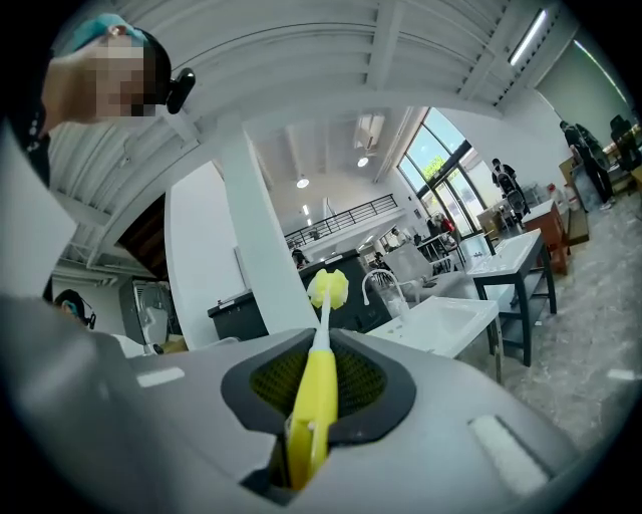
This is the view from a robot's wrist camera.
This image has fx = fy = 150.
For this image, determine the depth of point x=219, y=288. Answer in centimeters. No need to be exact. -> 142 centimeters
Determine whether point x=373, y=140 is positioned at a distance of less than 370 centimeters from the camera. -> nope
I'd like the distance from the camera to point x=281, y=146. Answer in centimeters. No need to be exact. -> 441 centimeters
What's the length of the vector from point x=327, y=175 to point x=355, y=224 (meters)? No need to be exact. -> 2.57 meters
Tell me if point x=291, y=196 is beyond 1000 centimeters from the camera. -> nope
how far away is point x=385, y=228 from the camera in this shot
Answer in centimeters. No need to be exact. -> 662 centimeters
